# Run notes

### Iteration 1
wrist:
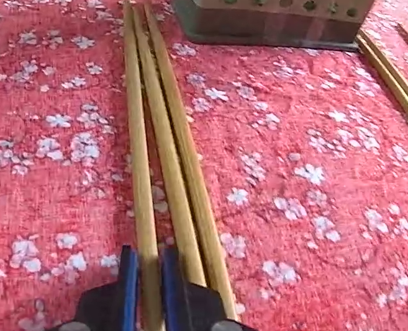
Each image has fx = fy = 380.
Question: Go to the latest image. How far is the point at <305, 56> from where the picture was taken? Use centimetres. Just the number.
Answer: 23.0

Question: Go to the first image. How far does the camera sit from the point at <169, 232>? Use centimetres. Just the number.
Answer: 13.7


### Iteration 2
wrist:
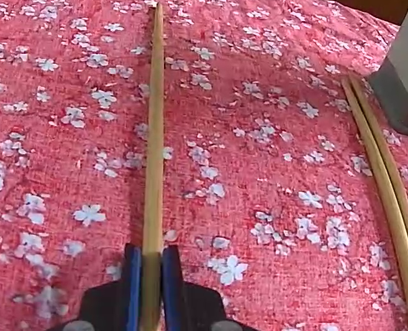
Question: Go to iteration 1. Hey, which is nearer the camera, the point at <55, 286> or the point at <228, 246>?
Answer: point at <55, 286>

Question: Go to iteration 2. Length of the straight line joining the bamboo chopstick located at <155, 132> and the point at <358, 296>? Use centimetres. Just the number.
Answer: 10.8

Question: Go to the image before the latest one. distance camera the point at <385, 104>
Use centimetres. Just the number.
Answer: 21.8

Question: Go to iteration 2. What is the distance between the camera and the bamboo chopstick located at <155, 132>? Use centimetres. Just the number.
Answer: 16.1

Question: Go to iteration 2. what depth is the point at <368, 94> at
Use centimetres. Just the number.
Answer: 23.0

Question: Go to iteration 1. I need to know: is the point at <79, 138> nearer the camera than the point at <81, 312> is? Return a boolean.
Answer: False

